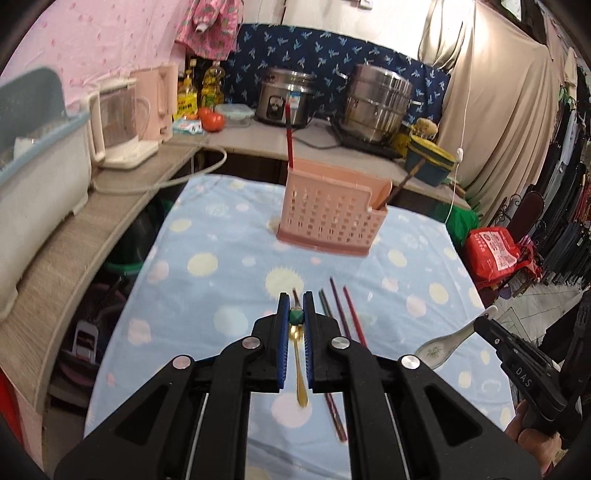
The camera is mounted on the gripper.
Query: Does the pink basket at x=327, y=214 exceed the width that fits between gripper fingers opened to 10 cm? Reply YES or NO.
Result: YES
Query: From the camera's view, to reach the blue cloth at x=216, y=270, which way must the pink basket at x=327, y=214 travel horizontally?
Result: left
